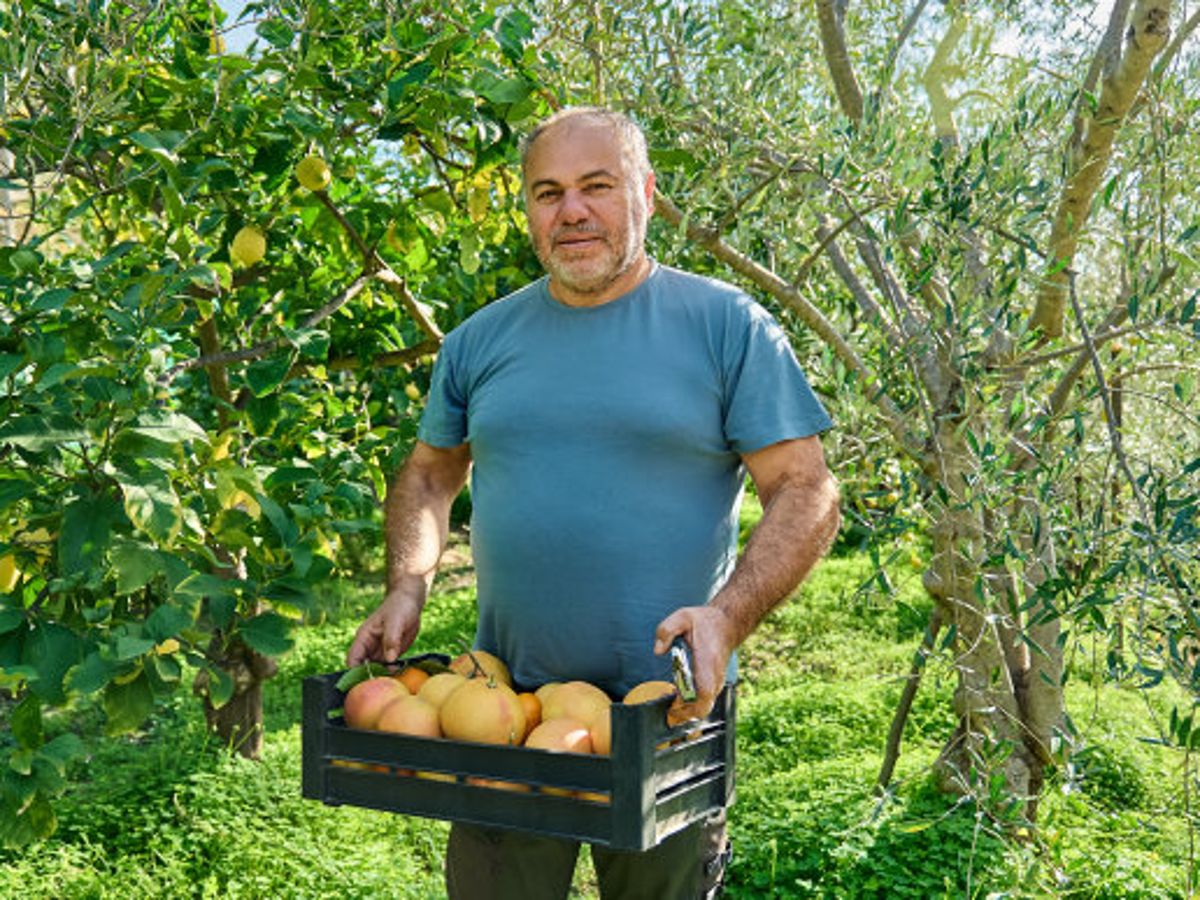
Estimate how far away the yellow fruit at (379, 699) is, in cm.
184.3
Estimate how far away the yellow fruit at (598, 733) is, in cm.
172.2
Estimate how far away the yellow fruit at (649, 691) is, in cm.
176.7
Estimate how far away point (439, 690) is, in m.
1.860
